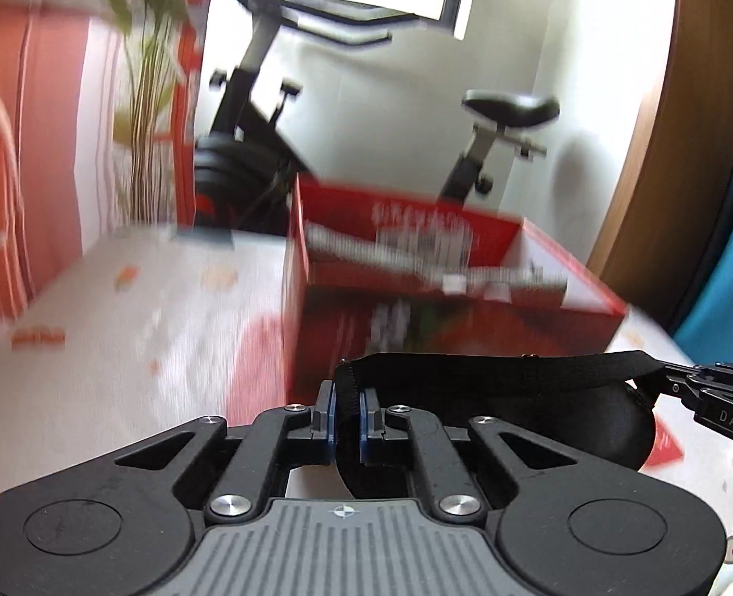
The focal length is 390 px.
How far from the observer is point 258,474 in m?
0.066

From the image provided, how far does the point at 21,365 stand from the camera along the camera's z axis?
235 millimetres

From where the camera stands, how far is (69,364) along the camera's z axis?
259 mm

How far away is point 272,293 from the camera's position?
0.437 m

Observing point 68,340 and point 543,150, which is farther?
point 543,150

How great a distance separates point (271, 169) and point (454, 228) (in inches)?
21.34

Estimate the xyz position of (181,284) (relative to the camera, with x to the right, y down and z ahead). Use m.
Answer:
(-0.211, -0.016, 0.409)

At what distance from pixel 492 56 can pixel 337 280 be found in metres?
1.123

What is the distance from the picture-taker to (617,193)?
2.143 ft

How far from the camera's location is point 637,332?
575mm

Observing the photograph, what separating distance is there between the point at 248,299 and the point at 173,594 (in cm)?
39.6

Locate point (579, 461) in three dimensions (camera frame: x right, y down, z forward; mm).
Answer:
(45, 34, 67)

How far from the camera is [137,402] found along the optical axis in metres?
0.256

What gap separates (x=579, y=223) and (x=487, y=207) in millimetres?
469

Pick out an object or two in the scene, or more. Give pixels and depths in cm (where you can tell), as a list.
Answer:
- exercise bike (258, 156): 83.4 cm
- dark padded eye mask (613, 432)
- open red cardboard box (352, 323): 25.4 cm
- white patterned bedspread (118, 354): 29.1 cm

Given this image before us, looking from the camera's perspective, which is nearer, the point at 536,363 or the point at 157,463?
the point at 157,463

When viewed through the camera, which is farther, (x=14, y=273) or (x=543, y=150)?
(x=543, y=150)

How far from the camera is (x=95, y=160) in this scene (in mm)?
392
